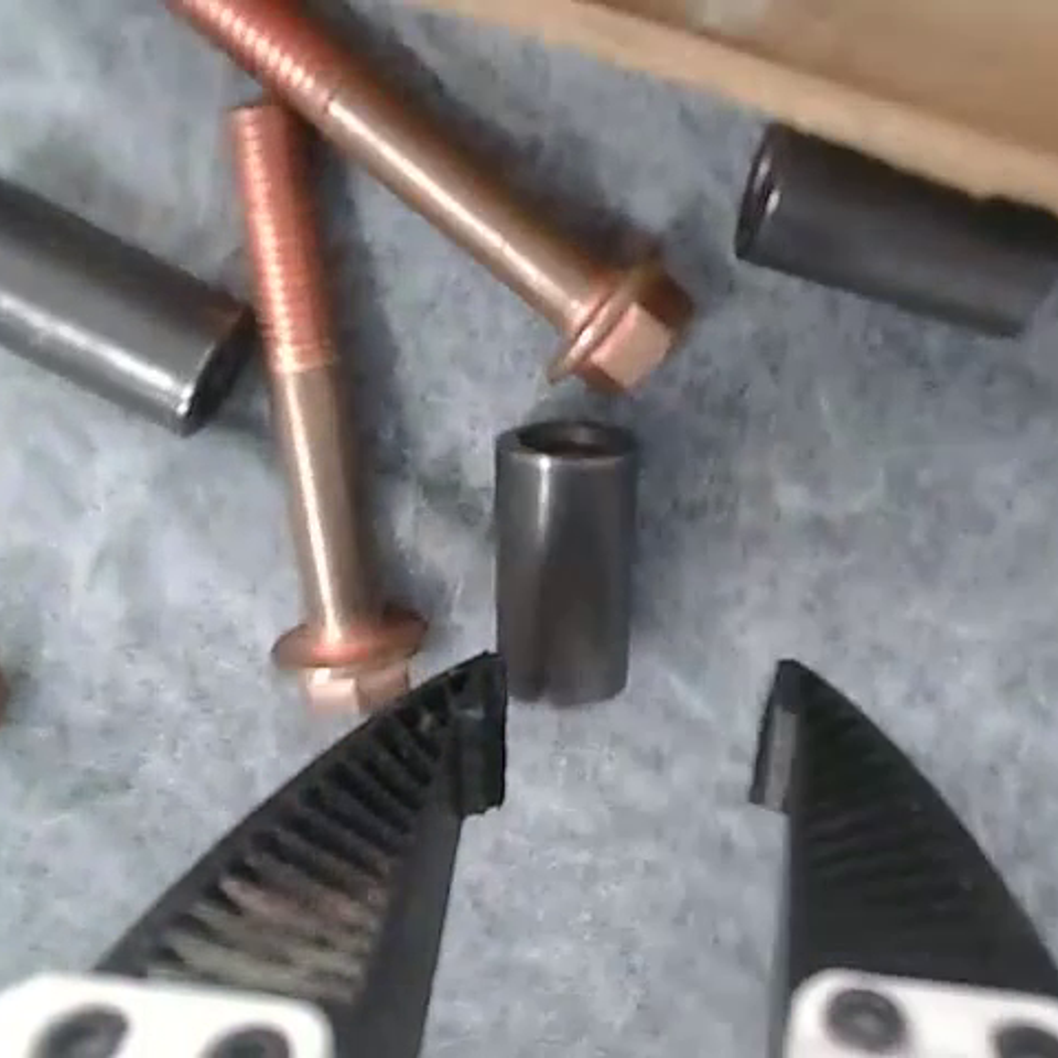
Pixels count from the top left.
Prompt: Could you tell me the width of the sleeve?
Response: I'd put it at 0.7 in.

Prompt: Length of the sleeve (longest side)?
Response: 1.5 in end to end.

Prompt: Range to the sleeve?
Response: About 4.9 in.

